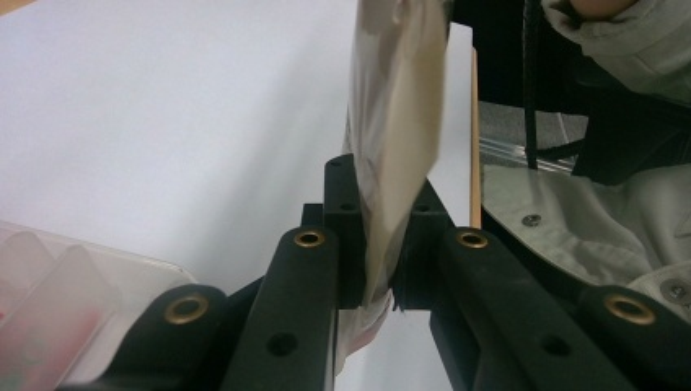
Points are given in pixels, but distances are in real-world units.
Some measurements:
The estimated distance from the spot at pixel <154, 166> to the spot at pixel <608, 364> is 28.7cm.
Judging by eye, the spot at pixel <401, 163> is 7.2cm from the camera.
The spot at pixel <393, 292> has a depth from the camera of 9.0cm.
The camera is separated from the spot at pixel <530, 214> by 37.3cm.
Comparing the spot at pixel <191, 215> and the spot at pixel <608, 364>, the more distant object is the spot at pixel <191, 215>.
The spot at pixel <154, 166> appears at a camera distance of 26.6cm.
